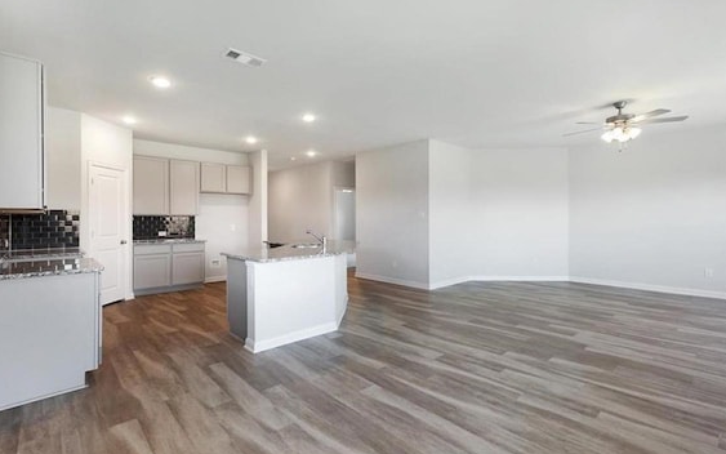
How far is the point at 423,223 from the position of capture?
6.24 meters

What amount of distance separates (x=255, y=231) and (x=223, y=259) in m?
0.87

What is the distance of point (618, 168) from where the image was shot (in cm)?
641

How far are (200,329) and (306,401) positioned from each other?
6.96 feet

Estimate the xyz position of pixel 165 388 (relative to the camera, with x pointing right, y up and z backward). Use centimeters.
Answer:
(-145, -119, -263)

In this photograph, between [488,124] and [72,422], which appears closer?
[72,422]

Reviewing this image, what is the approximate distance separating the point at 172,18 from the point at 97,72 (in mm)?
1483

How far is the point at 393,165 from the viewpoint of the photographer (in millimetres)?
6744

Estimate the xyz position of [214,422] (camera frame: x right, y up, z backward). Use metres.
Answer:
(-0.91, -1.19, -2.19)

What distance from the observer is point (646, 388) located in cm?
262

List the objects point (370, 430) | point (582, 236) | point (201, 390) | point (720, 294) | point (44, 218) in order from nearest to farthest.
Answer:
point (370, 430)
point (201, 390)
point (44, 218)
point (720, 294)
point (582, 236)

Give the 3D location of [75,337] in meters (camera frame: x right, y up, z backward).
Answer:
(-2.10, -0.80, -2.61)

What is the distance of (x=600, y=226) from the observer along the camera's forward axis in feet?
21.7

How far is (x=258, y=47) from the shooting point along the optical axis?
9.36ft

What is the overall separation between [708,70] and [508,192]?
13.1ft

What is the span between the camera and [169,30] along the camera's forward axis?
259cm

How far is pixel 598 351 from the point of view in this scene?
3.35 m

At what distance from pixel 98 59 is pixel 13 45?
1.79 ft

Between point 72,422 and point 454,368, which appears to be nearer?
point 72,422

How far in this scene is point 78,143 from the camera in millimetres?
4644

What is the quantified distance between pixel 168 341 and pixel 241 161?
177 inches

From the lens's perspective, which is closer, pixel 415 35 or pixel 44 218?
pixel 415 35

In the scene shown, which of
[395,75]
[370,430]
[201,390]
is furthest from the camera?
[395,75]
